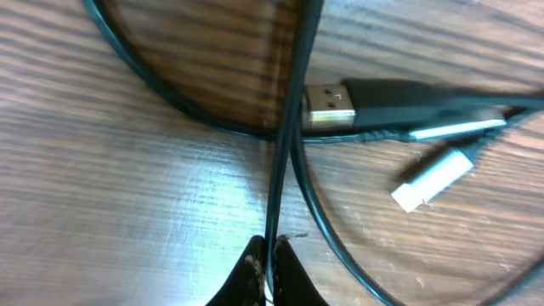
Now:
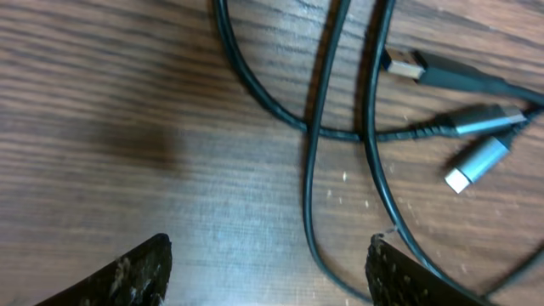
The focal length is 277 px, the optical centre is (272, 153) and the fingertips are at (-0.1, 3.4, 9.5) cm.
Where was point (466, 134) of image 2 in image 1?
[428, 139]
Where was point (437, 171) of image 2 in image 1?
[392, 178]
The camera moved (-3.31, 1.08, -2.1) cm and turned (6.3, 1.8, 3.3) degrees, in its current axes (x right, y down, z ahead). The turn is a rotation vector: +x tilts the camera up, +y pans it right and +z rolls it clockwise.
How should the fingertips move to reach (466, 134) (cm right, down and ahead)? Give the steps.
Same point in image 1: (428, 139)
Lens distortion: small
With the camera's turn undone = (428, 139) rotated by (-6.3, -1.8, -3.3) degrees = (416, 161)
Parallax in x = 416 - 466 = -50 px
Pixels from centre = 416 - 272 = 144 px
Depth = (focal length * move right - pixels from centre * move ahead) / parallax = (277 * (-3.31) - 144 * (-2.1)) / (-50) = (-916.87 - (-302.4)) / (-50) = -614.47 / (-50) = 12.3 cm
Right of the camera = (x - centre x) * depth / focal length = (466 - 272) * 12.3 / 277 = 8.6 cm
Down from the camera = (y - centre y) * depth / focal length = (134 - 153) * 12.3 / 277 = -0.8 cm
Offset = (right, down, depth) - fingertips = (8.6, -0.8, 12.3) - (-0.1, 3.4, 9.5) = (8.7, -4.2, 2.8) cm
Between the fingers? no
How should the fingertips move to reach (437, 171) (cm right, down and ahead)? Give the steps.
Same point in image 1: (392, 178)
Lens distortion: small
With the camera's turn undone = (392, 178) rotated by (-6.3, -1.8, -3.3) degrees = (386, 202)
Parallax in x = 386 - 437 = -51 px
Pixels from centre = 386 - 272 = 114 px
Depth = (focal length * move right - pixels from centre * move ahead) / parallax = (277 * (-3.31) - 114 * (-2.1)) / (-51) = (-916.87 - (-239.4)) / (-51) = -677.47 / (-51) = 13.3 cm
Right of the camera = (x - centre x) * depth / focal length = (437 - 272) * 13.3 / 277 = 7.9 cm
Down from the camera = (y - centre y) * depth / focal length = (171 - 153) * 13.3 / 277 = 0.9 cm
Offset = (right, down, depth) - fingertips = (7.9, 0.9, 13.3) - (-0.1, 3.4, 9.5) = (8.0, -2.5, 3.8) cm
Between the fingers? no
